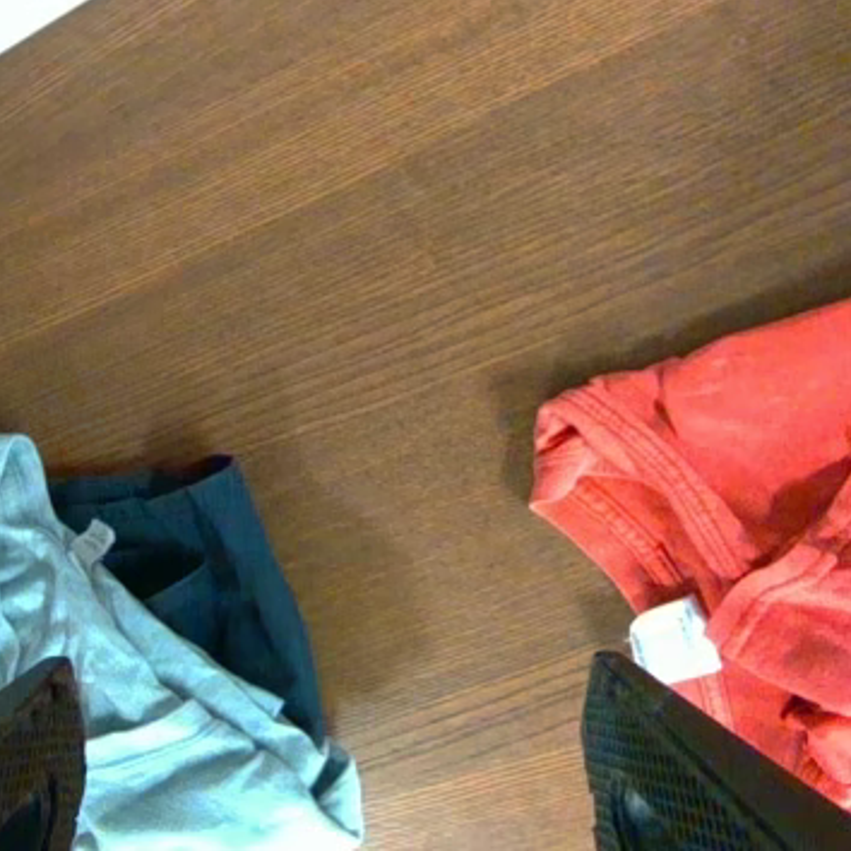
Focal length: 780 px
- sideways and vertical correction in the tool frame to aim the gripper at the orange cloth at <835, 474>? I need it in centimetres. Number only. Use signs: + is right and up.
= (20.2, -8.6)
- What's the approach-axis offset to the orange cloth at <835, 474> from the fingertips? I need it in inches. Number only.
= 7.9
